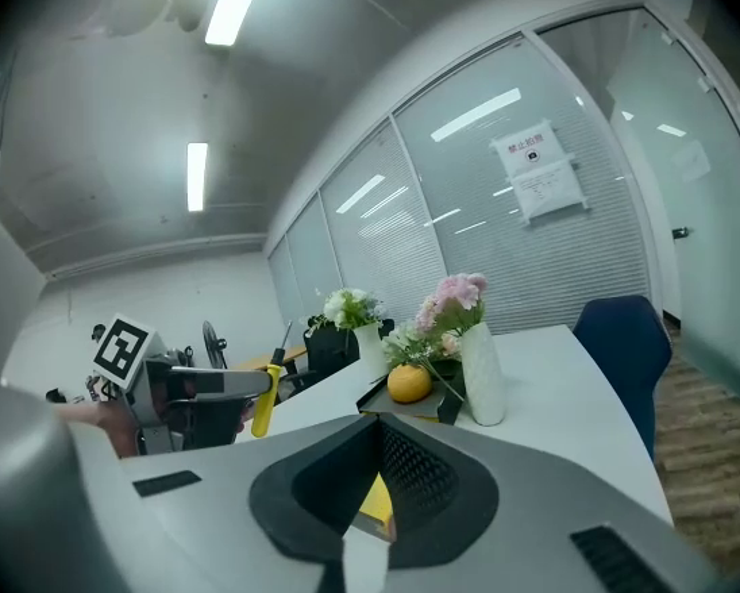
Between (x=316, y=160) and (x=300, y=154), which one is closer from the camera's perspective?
(x=316, y=160)

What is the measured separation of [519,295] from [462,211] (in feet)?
1.933

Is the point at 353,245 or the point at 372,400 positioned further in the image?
the point at 353,245

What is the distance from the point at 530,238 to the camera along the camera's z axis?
2.871ft

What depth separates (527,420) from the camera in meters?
0.282

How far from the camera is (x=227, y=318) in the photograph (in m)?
3.267

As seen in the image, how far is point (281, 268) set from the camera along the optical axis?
3341 millimetres

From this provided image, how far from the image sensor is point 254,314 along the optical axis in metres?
3.540

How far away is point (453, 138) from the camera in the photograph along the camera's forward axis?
104.3 cm

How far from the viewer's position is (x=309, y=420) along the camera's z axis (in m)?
0.539

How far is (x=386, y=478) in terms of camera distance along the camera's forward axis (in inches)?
3.36

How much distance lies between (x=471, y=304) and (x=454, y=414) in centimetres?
23.8

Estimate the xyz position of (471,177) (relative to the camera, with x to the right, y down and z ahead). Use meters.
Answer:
(0.582, -0.704, 1.027)

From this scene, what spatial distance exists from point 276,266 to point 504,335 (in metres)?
3.668

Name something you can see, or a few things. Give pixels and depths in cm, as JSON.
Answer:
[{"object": "screwdriver", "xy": [265, 400], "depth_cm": 19.6}]

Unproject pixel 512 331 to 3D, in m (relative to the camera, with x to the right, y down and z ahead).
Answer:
(0.826, 0.195, 1.016)

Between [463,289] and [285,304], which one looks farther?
[285,304]

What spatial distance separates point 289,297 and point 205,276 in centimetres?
171.4
